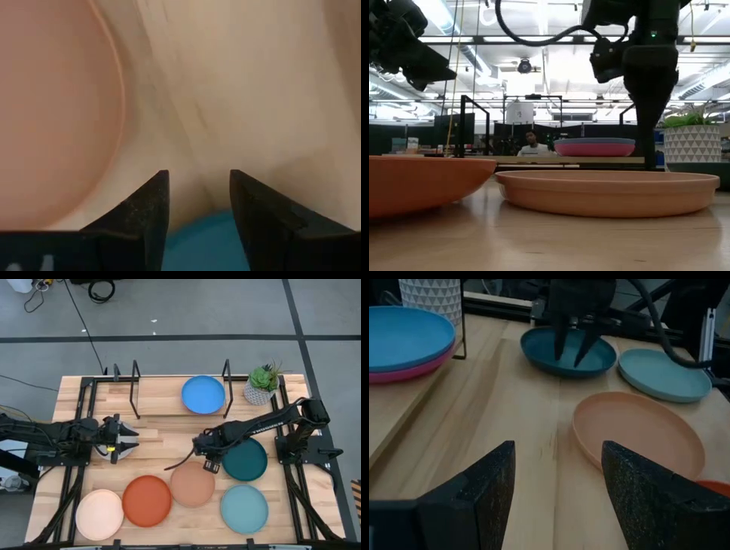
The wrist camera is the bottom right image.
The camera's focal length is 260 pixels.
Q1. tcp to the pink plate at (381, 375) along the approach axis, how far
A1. Close to 202 mm.

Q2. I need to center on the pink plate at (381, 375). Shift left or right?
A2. It's left for the pink plate at (381, 375).

